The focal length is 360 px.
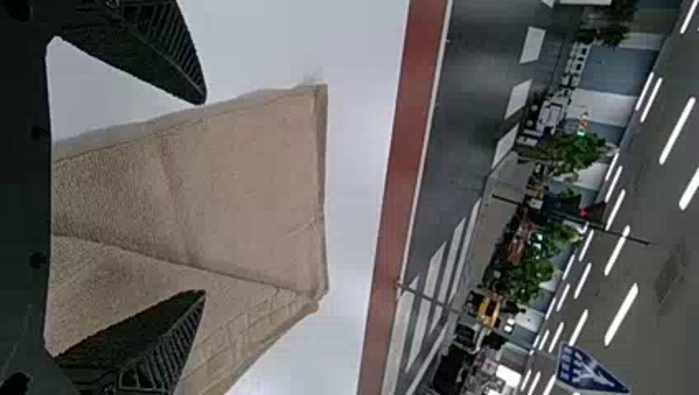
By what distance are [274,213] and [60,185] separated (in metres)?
0.208

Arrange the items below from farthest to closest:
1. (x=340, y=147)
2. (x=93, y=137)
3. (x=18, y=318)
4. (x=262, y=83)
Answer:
(x=340, y=147) > (x=262, y=83) > (x=93, y=137) > (x=18, y=318)

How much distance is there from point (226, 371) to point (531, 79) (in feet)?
26.692

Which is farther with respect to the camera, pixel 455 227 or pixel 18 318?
pixel 455 227

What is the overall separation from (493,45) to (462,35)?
3.975 ft

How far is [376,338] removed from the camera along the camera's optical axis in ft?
12.351

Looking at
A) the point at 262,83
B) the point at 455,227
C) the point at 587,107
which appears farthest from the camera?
the point at 587,107

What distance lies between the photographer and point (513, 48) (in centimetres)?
507.0

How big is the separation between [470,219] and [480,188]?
22.18 inches

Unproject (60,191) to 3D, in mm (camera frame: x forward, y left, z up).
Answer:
(223, 183, 3)

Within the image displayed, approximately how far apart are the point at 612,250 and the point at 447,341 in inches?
161.32

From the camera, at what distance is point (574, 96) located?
11389mm

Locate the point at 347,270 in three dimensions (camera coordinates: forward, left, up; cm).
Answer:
(61.7, 0.5, -12.9)

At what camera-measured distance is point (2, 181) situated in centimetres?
9.3

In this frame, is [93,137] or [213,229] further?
[213,229]

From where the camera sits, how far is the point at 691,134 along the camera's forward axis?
5692mm

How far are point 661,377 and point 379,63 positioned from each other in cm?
529.0

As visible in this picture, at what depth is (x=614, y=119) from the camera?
430.09 inches

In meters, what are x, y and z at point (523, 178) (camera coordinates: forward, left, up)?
(8.908, -4.351, 0.440)

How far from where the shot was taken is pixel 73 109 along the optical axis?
0.710ft

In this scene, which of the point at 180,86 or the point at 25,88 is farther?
the point at 180,86

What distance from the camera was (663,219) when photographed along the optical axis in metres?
5.486

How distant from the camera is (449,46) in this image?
118.63 inches
